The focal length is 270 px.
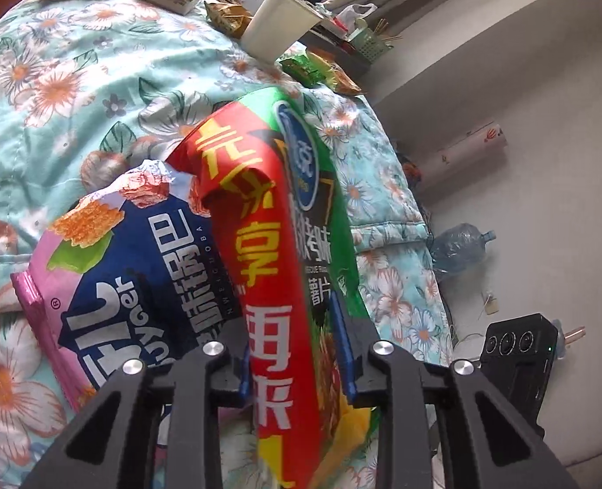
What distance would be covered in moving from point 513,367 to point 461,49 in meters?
1.345

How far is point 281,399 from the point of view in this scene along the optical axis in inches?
2.89

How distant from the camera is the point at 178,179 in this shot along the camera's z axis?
0.437 ft

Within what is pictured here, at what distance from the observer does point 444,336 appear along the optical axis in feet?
1.027

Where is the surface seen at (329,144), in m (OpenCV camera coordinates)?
(0.030, -0.103, 0.266)

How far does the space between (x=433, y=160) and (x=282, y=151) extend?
156.5cm

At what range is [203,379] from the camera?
0.064m

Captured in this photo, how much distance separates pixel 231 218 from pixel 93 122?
0.395 ft

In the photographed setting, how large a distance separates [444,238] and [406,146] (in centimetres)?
68.0

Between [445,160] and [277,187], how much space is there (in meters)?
1.566

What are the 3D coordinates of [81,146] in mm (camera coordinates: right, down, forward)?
(-120, -52, 103)

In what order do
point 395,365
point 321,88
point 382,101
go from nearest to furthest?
point 395,365, point 321,88, point 382,101

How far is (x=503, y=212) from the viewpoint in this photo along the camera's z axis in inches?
50.88

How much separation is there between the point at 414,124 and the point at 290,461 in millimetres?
1783

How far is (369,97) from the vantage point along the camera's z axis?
1.206 metres

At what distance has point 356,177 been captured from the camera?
0.281m

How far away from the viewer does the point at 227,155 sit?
0.259ft

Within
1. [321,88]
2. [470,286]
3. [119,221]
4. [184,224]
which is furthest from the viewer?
[470,286]

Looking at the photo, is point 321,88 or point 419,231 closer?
point 321,88

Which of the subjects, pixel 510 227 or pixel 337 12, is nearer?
pixel 337 12

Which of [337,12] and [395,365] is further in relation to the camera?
[337,12]

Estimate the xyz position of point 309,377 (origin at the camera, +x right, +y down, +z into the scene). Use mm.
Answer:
(3, 41, 76)

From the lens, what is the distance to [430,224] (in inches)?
64.23
